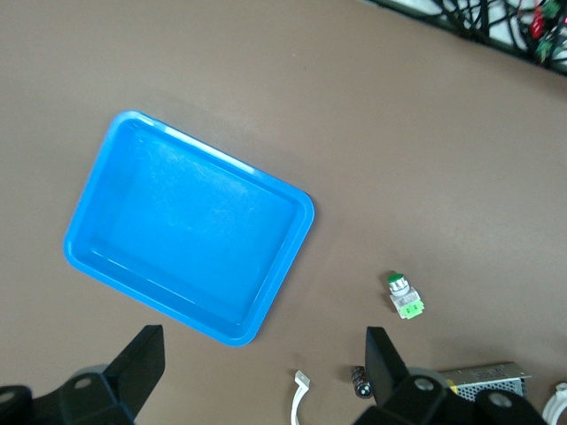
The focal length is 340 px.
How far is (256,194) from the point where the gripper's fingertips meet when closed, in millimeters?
377

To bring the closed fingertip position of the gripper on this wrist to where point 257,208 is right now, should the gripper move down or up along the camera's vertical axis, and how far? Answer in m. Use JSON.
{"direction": "up", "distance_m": 0.074}

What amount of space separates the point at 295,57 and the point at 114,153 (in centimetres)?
30.8

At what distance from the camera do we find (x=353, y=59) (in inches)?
19.69

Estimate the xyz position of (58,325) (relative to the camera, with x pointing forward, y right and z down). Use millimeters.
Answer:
(569, -381, 183)

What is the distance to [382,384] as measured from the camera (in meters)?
0.123

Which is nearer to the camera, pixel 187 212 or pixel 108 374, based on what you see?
pixel 108 374

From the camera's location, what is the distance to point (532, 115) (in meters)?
0.492

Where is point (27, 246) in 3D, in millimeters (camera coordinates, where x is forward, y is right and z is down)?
(560, -425, 50)

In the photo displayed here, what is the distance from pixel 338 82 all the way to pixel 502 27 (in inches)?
9.40

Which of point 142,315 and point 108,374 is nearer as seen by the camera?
point 108,374

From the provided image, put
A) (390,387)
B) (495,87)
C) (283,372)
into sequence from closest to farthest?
(390,387), (495,87), (283,372)

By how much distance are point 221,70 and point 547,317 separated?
24.46 inches

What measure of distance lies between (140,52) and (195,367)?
504mm

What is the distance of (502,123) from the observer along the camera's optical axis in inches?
19.52

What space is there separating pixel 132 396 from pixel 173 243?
44.2 cm

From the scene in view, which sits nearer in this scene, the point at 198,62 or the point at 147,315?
the point at 198,62

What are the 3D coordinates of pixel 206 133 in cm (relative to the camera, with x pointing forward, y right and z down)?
(52.4, -12.1, -12.7)

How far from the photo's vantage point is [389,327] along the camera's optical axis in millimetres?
537

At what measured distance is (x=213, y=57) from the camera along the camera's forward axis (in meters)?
0.512

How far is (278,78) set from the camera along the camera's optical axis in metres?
0.509

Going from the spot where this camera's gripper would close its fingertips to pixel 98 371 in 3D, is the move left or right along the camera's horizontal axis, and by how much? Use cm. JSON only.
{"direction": "left", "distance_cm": 5.3}

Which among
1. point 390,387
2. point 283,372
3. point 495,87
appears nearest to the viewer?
point 390,387

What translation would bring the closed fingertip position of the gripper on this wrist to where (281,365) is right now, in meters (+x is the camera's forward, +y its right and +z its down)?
(0.390, 0.002, 0.179)

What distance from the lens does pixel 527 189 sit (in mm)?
503

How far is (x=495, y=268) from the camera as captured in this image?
0.518 m

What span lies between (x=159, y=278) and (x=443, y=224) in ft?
1.478
